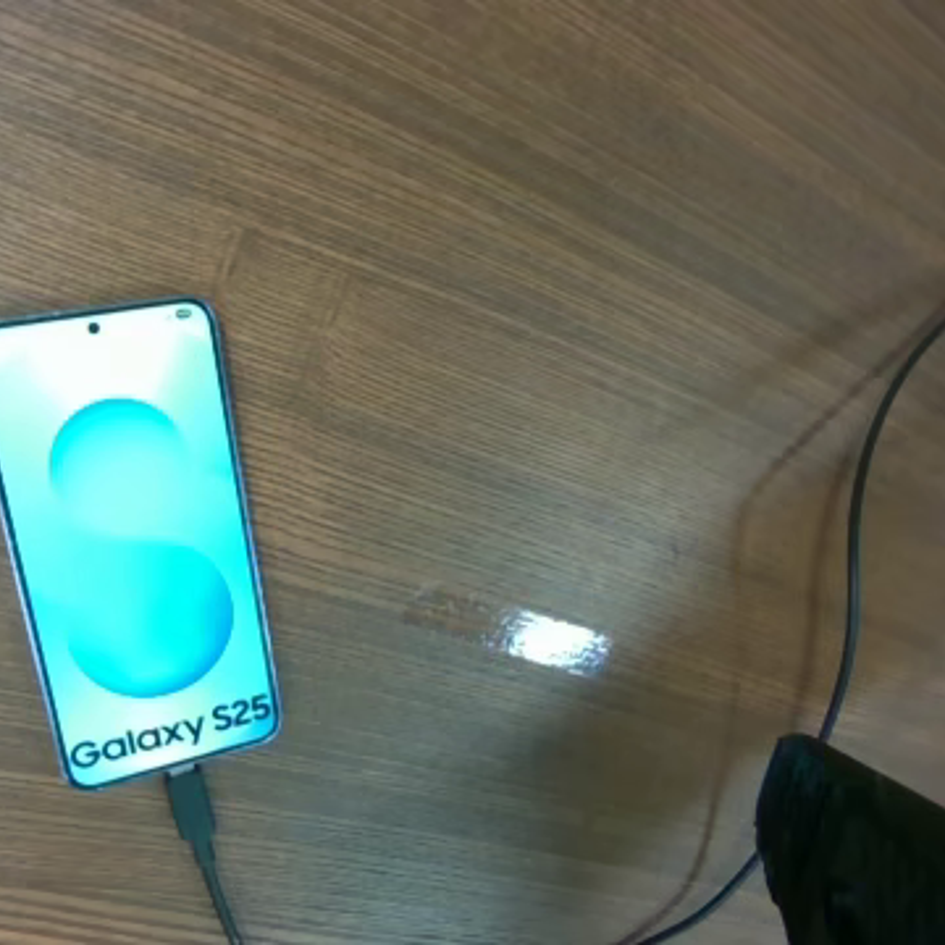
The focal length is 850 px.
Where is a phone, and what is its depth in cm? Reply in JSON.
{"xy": [103, 379], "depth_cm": 24.7}
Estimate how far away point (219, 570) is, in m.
0.27
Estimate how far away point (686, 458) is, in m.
0.33
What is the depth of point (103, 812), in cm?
27.6
